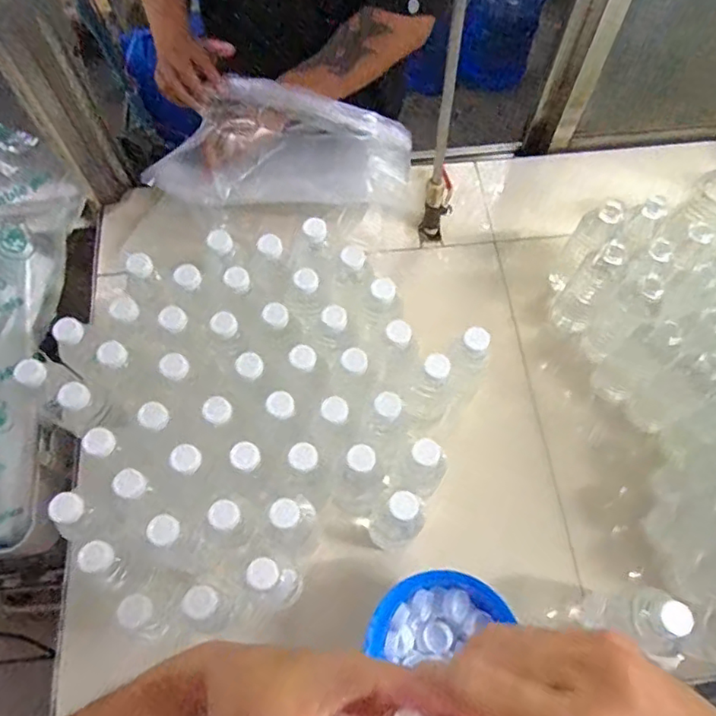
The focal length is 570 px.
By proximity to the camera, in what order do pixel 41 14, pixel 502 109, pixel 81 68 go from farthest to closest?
pixel 502 109 → pixel 81 68 → pixel 41 14

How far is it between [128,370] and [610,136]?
0.845 m

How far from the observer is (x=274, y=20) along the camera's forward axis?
2.724ft

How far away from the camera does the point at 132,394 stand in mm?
617

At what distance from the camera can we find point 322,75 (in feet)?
2.777

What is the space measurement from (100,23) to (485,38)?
143.8 centimetres

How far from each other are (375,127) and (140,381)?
50.9cm

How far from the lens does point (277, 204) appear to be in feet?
2.820

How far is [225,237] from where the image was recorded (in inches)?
26.07

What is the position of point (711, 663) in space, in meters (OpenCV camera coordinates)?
(0.355, 0.306, 0.568)

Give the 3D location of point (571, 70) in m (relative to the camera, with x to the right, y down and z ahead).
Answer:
(0.316, -0.427, 0.840)

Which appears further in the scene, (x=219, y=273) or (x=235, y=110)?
(x=235, y=110)

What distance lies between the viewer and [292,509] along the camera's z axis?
53.5 centimetres

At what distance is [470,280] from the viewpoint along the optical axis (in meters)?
0.853

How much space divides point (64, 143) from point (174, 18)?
0.262 metres

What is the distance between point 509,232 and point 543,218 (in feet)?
0.363

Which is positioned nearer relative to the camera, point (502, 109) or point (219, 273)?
point (219, 273)

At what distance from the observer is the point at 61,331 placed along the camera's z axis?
23.83 inches

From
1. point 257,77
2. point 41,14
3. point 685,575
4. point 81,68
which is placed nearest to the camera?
point 685,575

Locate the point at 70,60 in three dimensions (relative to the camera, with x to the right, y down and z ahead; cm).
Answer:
(-38.2, -39.5, 75.1)

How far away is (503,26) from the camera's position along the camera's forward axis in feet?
7.529

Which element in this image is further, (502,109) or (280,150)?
(502,109)

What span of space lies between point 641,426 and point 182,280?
610 millimetres
